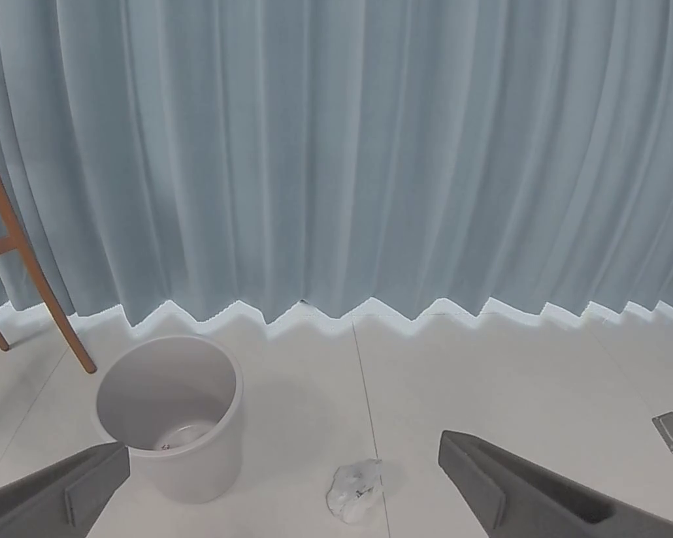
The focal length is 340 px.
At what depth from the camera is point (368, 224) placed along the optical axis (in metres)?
0.79

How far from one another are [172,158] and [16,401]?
69.2 cm

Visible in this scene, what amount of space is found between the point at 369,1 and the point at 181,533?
38.13 inches

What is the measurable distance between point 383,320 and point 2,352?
3.564ft

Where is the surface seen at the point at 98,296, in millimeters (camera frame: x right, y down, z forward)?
(-669, 74, 808)

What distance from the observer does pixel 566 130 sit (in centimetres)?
67.7

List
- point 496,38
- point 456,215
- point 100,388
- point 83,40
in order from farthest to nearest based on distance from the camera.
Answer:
point 456,215
point 496,38
point 83,40
point 100,388

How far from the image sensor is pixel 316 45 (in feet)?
1.95

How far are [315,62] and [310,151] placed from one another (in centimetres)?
18.6

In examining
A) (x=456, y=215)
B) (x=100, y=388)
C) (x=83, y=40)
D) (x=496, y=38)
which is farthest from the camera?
(x=456, y=215)

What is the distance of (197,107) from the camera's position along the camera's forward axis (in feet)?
2.02

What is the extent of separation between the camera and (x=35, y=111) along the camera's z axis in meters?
0.51

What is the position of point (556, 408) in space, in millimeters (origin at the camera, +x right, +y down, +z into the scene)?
(498, 301, 660)

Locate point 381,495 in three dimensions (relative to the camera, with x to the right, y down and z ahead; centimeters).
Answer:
(8.8, 38.3, 51.2)

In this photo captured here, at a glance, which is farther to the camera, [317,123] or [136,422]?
[317,123]

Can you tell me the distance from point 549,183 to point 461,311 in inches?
16.14

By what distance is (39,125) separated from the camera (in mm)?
534

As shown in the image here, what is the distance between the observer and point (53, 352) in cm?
69.4

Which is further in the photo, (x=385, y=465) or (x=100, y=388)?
(x=385, y=465)

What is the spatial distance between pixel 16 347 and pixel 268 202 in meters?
0.83

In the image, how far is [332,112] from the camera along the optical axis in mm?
638

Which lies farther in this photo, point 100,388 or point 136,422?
point 136,422

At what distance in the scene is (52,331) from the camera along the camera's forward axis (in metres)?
0.76
